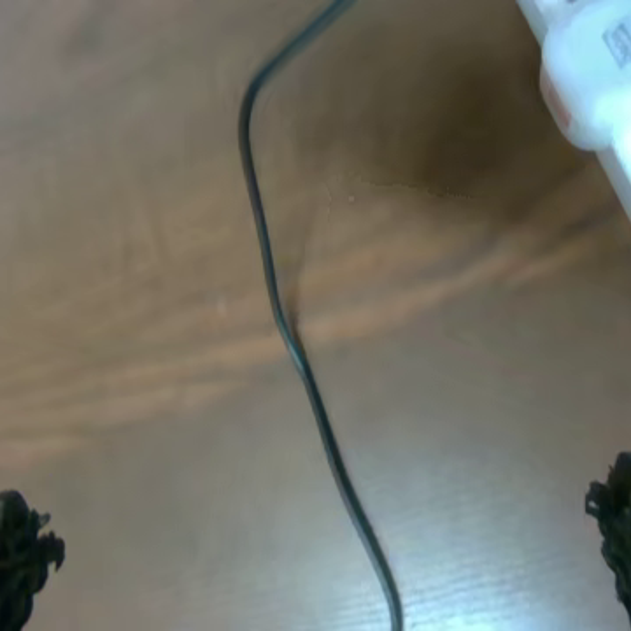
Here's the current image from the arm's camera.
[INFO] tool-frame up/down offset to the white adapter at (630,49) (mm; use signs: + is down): -73
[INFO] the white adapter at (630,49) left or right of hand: right
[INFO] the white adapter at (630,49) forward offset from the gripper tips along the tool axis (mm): 155
